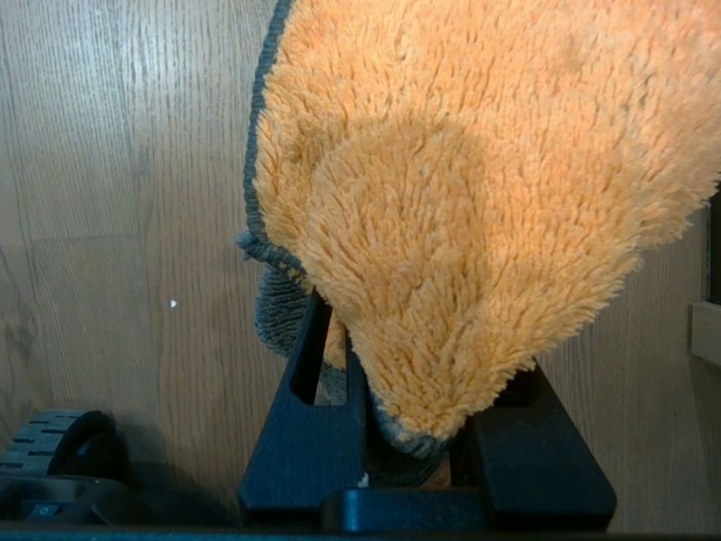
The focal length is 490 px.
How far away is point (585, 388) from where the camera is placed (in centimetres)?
57.4

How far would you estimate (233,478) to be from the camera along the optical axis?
587mm

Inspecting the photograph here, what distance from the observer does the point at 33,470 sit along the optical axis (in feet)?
1.468

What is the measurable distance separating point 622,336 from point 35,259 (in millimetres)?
692

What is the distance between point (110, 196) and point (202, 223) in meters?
0.111

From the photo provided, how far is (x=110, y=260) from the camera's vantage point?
56.2cm

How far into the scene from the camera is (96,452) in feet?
1.678

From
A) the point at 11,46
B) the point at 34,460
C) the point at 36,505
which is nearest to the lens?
the point at 36,505

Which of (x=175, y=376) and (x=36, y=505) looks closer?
(x=36, y=505)

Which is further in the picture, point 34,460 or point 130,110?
point 130,110

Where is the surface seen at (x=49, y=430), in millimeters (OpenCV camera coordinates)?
(-314, 161, 483)

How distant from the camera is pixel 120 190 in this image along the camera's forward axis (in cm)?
55.4

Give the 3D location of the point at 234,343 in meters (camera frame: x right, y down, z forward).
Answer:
(-0.149, 0.085, 0.572)

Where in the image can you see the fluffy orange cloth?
(479, 147)

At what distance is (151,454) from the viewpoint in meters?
0.586

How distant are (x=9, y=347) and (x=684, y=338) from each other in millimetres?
796

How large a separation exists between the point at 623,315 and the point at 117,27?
661mm

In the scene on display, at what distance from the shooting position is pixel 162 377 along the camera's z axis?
0.576 m
